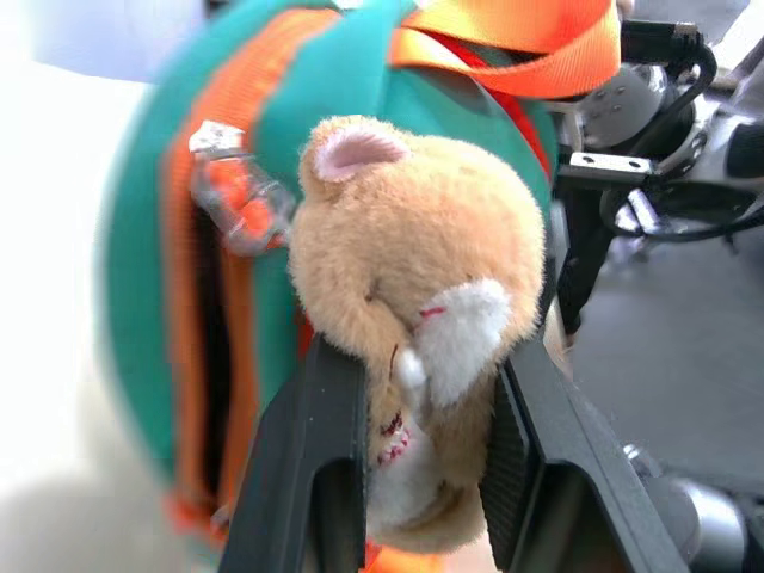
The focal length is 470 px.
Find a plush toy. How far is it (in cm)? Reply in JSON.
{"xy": [418, 239], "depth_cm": 7.1}
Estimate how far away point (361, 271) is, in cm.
7.4
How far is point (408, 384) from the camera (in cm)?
7.0
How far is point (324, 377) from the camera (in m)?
0.066
